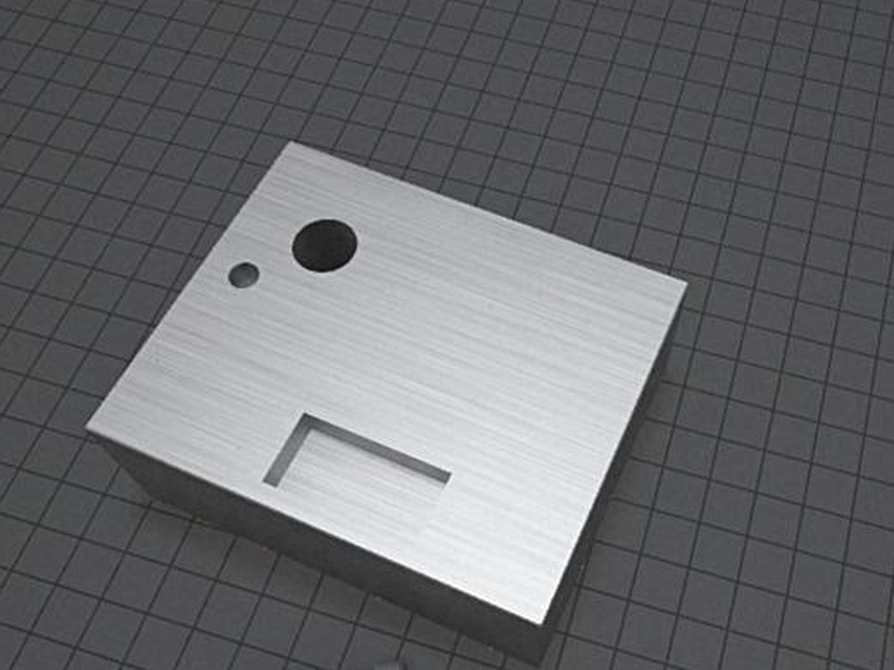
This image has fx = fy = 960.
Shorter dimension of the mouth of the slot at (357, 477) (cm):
2 centimetres
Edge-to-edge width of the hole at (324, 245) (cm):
2 centimetres
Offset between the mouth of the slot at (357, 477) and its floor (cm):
1 centimetre
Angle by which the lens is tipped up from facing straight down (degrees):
31 degrees
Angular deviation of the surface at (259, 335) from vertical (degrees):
90 degrees
